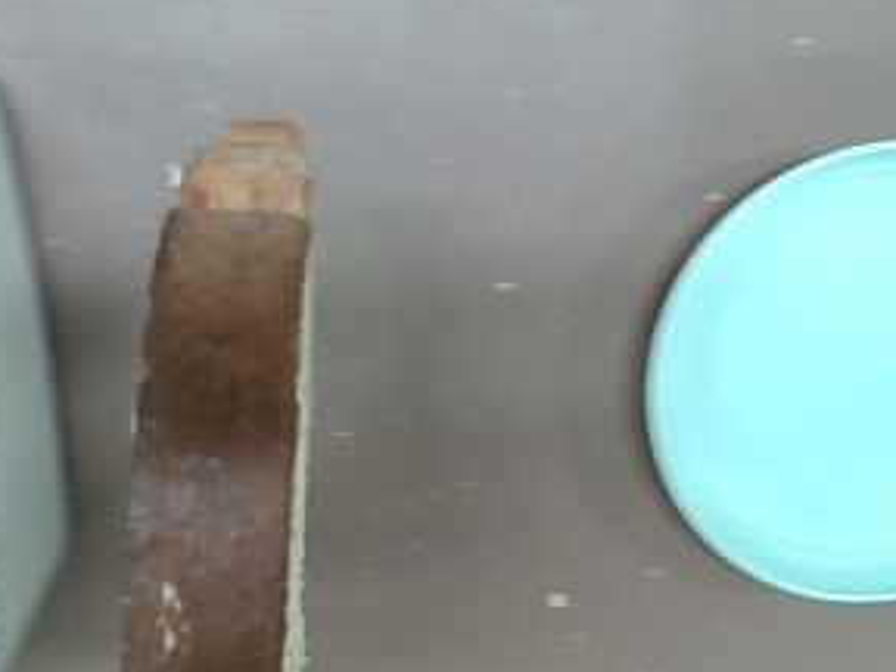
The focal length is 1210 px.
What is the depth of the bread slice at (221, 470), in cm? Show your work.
Actual size ≈ 2.1 cm
Opposite edges: (133, 468), (304, 472)
Size in pixels = sqrt((304 - 133)^2 + (472 - 468)^2) = 171 px
Depth = focal length * actual size / size in pixels = 1210 * 2.1 / 171 = 14.9 cm
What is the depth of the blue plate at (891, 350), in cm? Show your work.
Actual size ≈ 19.8 cm
Opposite edges: (886, 144), (886, 598)
Size in pixels = 598 - 144 = 454 px
Depth = focal length * actual size / size in pixels = 1210 * 19.8 / 454 = 52.8 cm
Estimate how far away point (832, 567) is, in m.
0.530
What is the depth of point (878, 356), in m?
0.517
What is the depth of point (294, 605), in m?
0.161
